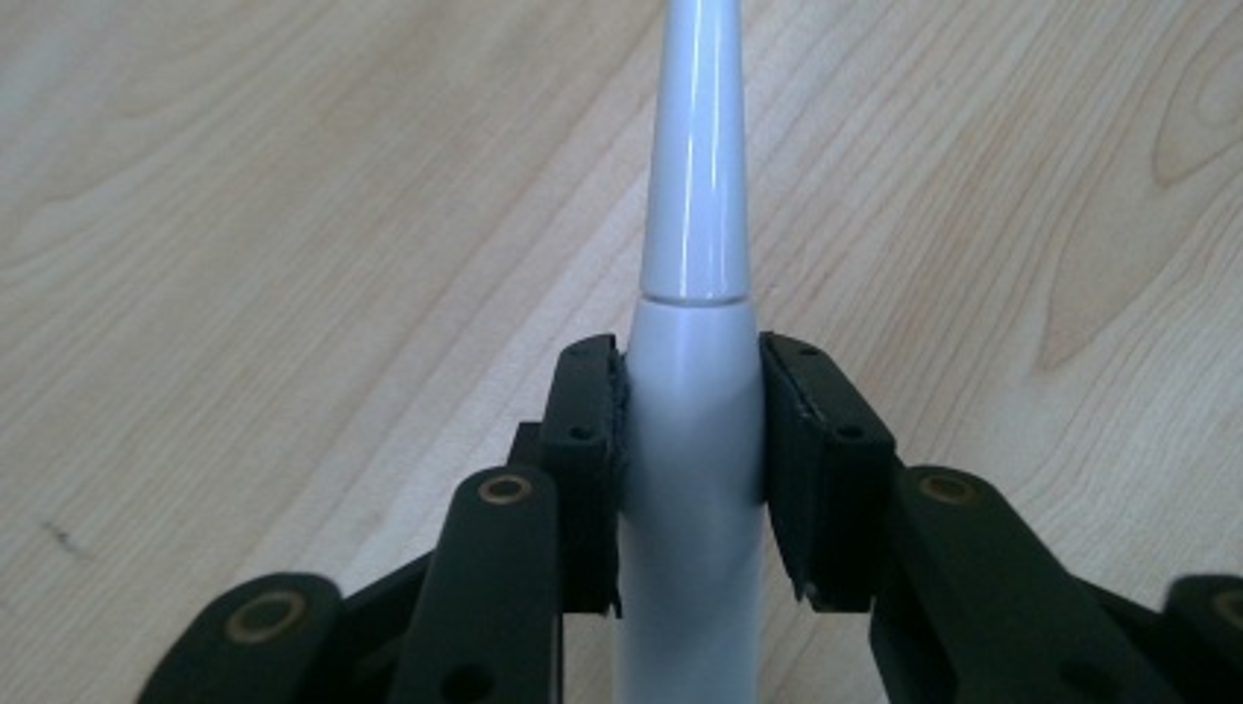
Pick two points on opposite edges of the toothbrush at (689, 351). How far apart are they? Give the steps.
Actual span ≈ 1.8 cm
Endpoints: (627, 349), (756, 355)
Span in the image = √((756 − 627)² + (355 − 349)²) = 129 px
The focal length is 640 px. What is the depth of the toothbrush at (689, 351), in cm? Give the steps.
Depth = focal length × actual span ÷ span in the image = 640 × 1.8 ÷ 129 = 8.9 cm
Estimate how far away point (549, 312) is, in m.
0.164
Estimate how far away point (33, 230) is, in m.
0.172
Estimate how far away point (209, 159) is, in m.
0.172
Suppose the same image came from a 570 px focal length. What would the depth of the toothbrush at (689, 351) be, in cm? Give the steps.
Depth = focal length × actual span ÷ span in the image = 570 × 1.8 ÷ 129 = 8.0 cm
